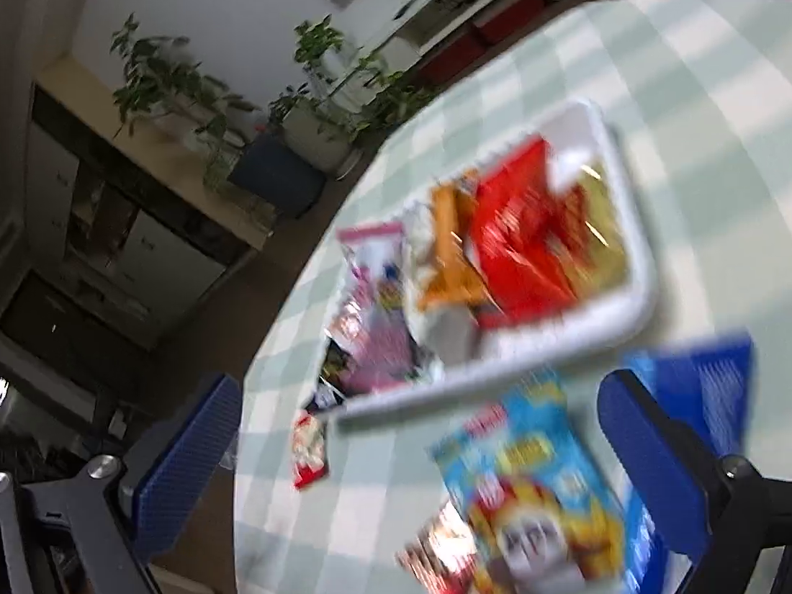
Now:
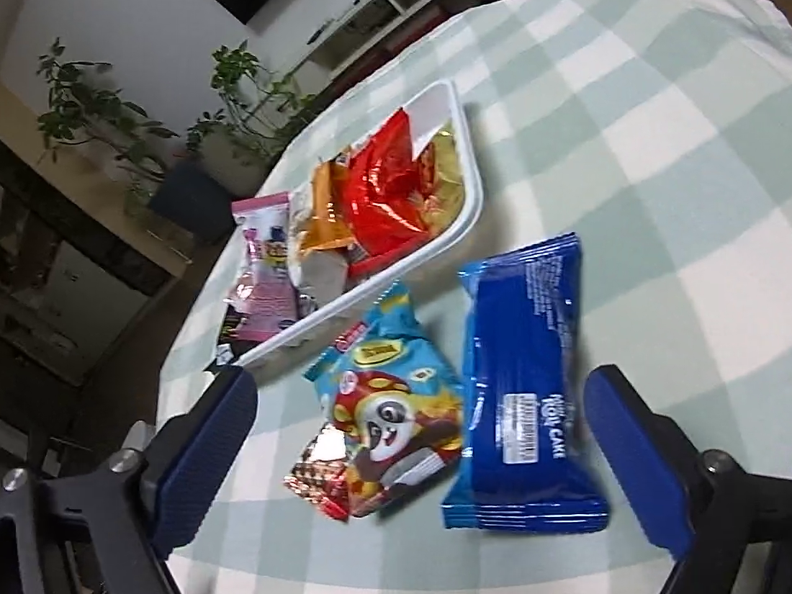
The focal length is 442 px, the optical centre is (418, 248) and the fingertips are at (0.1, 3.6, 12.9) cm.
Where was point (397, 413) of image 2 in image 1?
[544, 529]
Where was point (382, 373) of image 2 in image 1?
[528, 479]
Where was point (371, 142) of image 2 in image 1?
[503, 170]
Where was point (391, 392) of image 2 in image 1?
[539, 505]
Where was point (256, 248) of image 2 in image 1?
[368, 288]
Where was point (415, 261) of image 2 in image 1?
[566, 343]
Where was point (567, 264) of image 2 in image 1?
[742, 377]
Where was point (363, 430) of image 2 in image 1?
[501, 537]
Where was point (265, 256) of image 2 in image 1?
[378, 299]
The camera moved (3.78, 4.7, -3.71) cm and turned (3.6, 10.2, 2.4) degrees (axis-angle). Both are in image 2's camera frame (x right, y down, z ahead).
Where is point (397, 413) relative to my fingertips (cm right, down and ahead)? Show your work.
In image 1: (544, 529)
Lens distortion: too large to triangulate
Depth by eye ~ 17.8 cm
Right of the camera ~ -0.9 cm
Down from the camera ~ 7.0 cm
Offset = (right, down, depth) - fingertips = (-0.9, 7.0, 17.8) - (0.1, 3.6, 12.9) = (-1.0, 3.4, 4.9) cm
Would closing now pinch that exact spot? no
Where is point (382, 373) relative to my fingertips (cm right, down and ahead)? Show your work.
In image 1: (528, 479)
Lens distortion: too large to triangulate
Depth by eye ~ 20.0 cm
Right of the camera ~ -1.7 cm
Down from the camera ~ 5.8 cm
Offset = (right, down, depth) - fingertips = (-1.7, 5.8, 20.0) - (0.1, 3.6, 12.9) = (-1.8, 2.2, 7.1) cm
Would closing now pinch that exact spot? no
